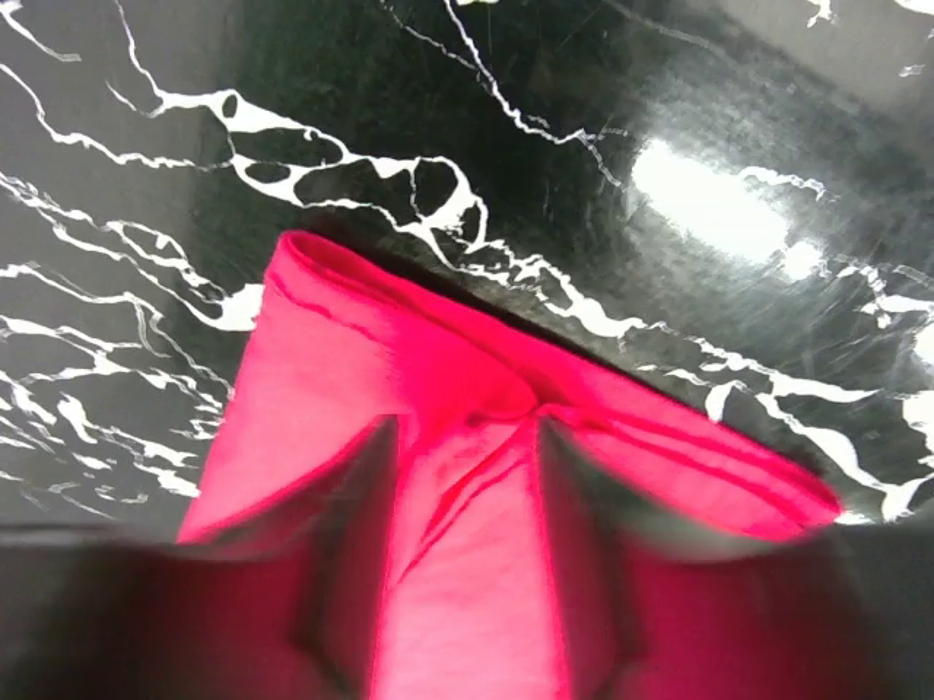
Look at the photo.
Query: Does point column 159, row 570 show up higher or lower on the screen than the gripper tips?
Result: lower
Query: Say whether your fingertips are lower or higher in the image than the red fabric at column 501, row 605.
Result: higher
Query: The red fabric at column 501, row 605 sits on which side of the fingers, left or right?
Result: right
